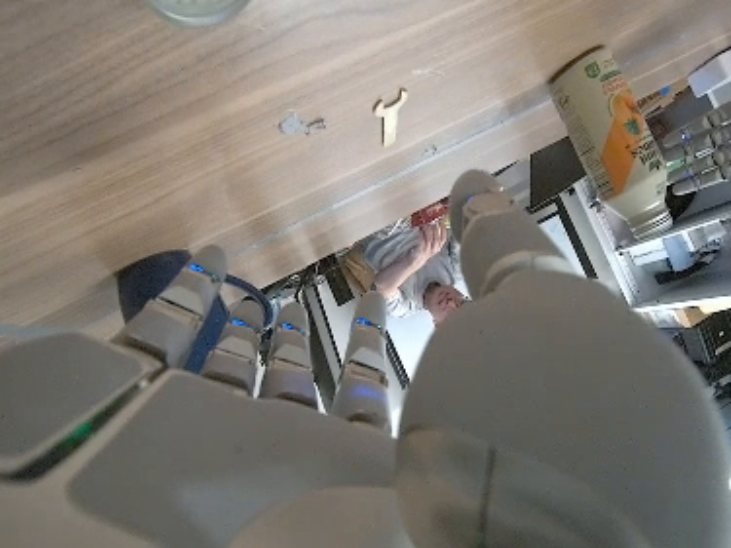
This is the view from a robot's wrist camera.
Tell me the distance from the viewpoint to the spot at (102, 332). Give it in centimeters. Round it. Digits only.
51

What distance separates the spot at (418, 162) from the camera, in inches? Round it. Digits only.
20

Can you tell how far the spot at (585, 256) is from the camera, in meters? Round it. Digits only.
2.56

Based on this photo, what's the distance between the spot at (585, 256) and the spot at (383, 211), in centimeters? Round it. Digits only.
233

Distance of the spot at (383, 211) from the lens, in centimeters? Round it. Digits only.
63

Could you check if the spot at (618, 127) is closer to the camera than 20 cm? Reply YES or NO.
NO

